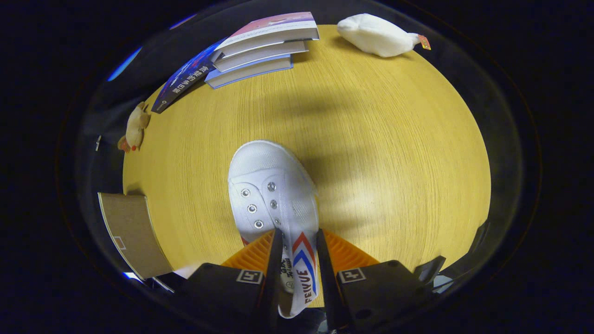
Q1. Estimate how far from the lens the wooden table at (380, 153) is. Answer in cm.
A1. 16.4 centimeters.

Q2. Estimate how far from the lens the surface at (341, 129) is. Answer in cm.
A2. 17.7 centimeters.

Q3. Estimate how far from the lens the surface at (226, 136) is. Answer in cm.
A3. 20.7 centimeters.

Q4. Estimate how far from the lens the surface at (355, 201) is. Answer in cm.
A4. 16.5 centimeters.

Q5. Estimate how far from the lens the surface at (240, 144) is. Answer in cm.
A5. 20.1 centimeters.

